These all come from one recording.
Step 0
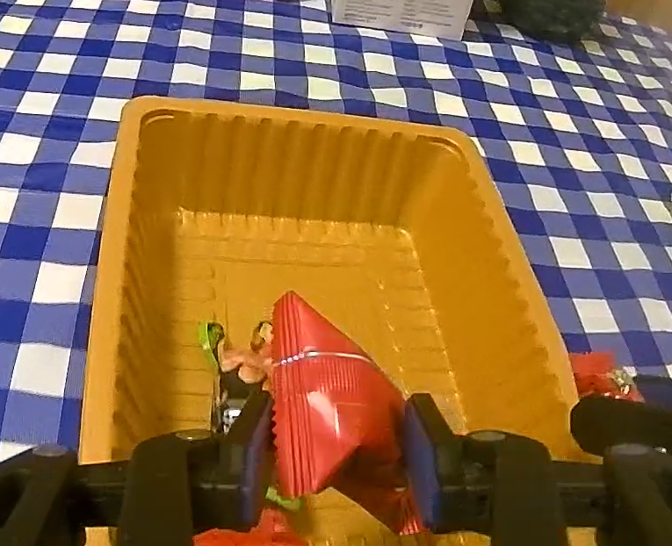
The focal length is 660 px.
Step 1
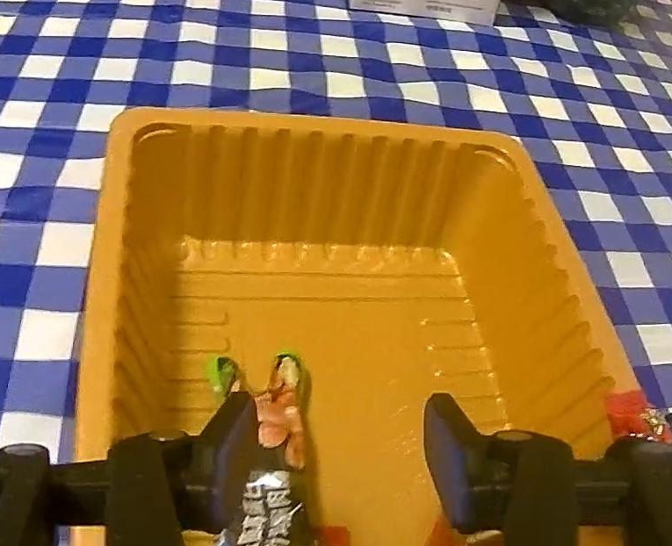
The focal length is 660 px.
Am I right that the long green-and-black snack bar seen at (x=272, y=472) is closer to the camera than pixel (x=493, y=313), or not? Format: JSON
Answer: {"answer": true}
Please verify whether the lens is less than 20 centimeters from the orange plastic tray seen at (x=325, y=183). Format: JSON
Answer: {"answer": false}
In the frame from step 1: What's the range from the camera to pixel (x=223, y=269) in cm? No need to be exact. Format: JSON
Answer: {"answer_cm": 33}
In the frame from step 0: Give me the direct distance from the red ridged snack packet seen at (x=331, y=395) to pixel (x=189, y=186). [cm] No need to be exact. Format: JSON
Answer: {"answer_cm": 27}
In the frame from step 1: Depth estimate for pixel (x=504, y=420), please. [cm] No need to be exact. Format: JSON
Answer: {"answer_cm": 30}
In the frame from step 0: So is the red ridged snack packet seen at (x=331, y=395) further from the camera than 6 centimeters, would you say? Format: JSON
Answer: {"answer": true}
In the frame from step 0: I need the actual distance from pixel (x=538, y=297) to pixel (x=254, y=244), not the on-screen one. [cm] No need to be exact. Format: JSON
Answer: {"answer_cm": 17}
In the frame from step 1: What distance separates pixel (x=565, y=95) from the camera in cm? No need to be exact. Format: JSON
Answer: {"answer_cm": 50}
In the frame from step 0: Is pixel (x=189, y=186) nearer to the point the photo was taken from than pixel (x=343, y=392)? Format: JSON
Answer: {"answer": false}
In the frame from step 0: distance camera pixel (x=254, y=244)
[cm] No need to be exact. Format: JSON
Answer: {"answer_cm": 39}
